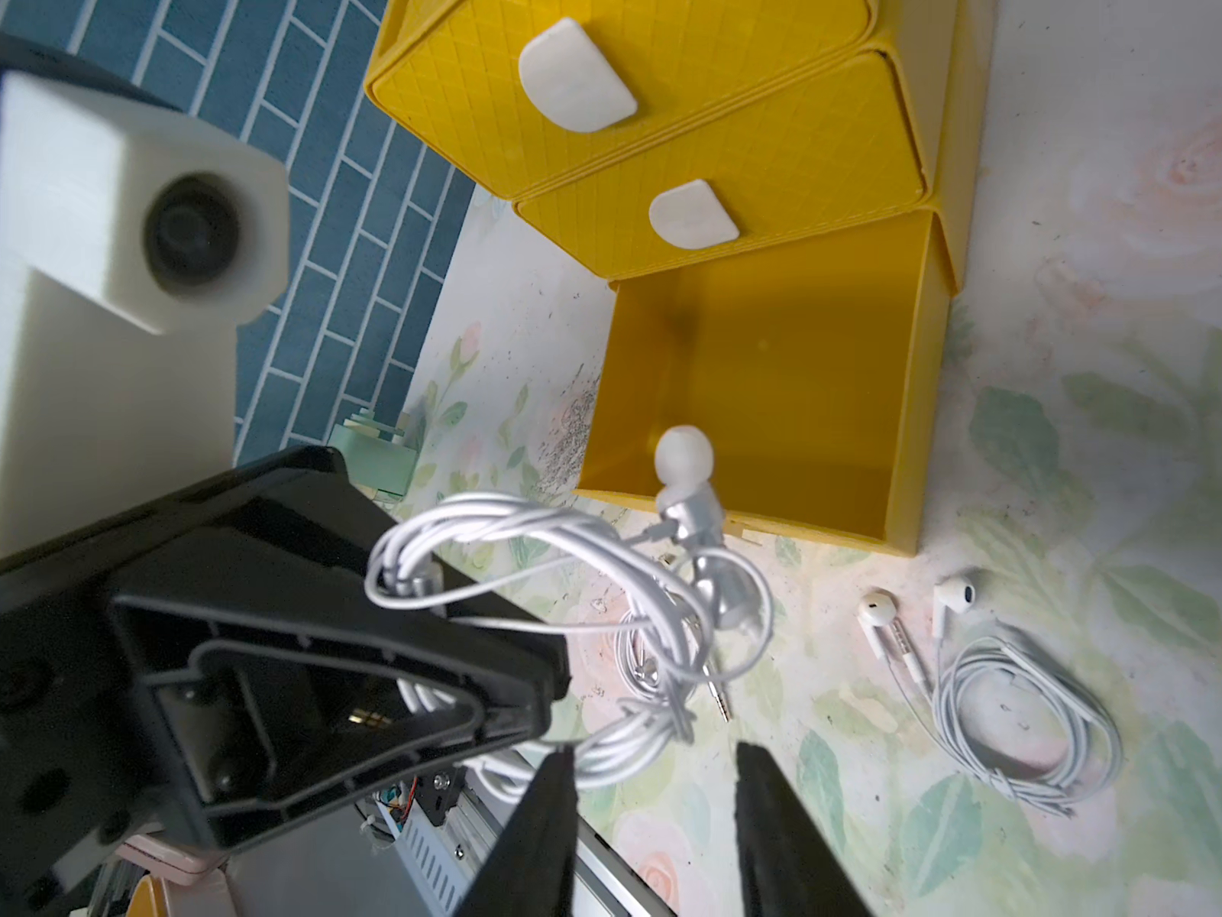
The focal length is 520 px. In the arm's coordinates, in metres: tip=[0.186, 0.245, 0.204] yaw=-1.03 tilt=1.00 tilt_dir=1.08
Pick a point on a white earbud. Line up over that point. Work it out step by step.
White earbud: pixel (952, 594)
Spot straight below the gripper: (907, 713)
Error right in the picture ≈ 0.029 m
Error up in the picture ≈ 0.048 m
Picture right, in the arm's axes = (cos(yaw), sin(yaw)) = (cos(-1.03), sin(-1.03)) = (0.515, -0.857)
Picture up, in the arm's axes = (-sin(yaw), cos(yaw)) = (0.857, 0.515)
Move = error right · picture right + error up · picture up = 0.029 · (0.515, -0.857) + 0.048 · (0.857, 0.515) = (0.056, 0.000) m
New position = tip + move = (0.186, 0.245) + (0.056, 0.000) = (0.242, 0.245) m
Distance to move = √(0.056² + 0.000²) = 0.056 m
Lined up to begin with (within 0.02 m)? 0.056 ≥ 0.02, so no
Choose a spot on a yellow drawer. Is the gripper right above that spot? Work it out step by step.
Yellow drawer: pixel (698, 55)
Spot straight below the gripper: (907, 713)
Error right in the picture ≈ 0.007 m, ignoring height (the point only appears left of the landing spot because of the viewpoint)
Error up in the picture ≈ 0.193 m
Picture right, in the arm's axes = (cos(yaw), sin(yaw)) = (cos(-1.03), sin(-1.03)) = (0.515, -0.857)
Picture up, in the arm's axes = (-sin(yaw), cos(yaw)) = (0.857, 0.515)
Move = error right · picture right + error up · picture up = 0.007 · (0.515, -0.857) + 0.193 · (0.857, 0.515) = (0.169, 0.093) m
New position = tip + move = (0.186, 0.245) + (0.169, 0.093) = (0.355, 0.338) m
Distance to move = √(0.169² + 0.093²) = 0.193 m
Lined up (within 0.02 m)? 0.193 ≥ 0.02, so no
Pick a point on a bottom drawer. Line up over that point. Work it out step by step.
Bottom drawer: pixel (780, 345)
Spot straight below the gripper: (907, 713)
Error right in the picture ≈ -0.040 m
Error up in the picture ≈ 0.194 m
Picture right, in the arm's axes = (cos(yaw), sin(yaw)) = (cos(-1.03), sin(-1.03)) = (0.515, -0.857)
Picture up, in the arm's axes = (-sin(yaw), cos(yaw)) = (0.857, 0.515)
Move = error right · picture right + error up · picture up = -0.040 · (0.515, -0.857) + 0.194 · (0.857, 0.515) = (0.146, 0.134) m
New position = tip + move = (0.186, 0.245) + (0.146, 0.134) = (0.332, 0.379) m
Distance to move = √(0.146² + 0.134²) = 0.198 m
Lined up to begin with (within 0.02 m)? 0.198 ≥ 0.02, so no
